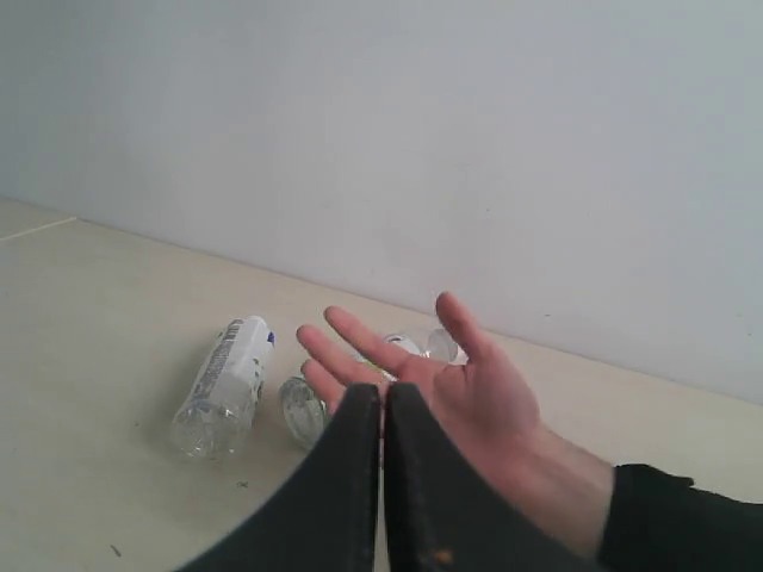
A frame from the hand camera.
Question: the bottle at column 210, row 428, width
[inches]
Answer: 2.4 in

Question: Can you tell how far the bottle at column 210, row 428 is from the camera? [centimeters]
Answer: 50.9 cm

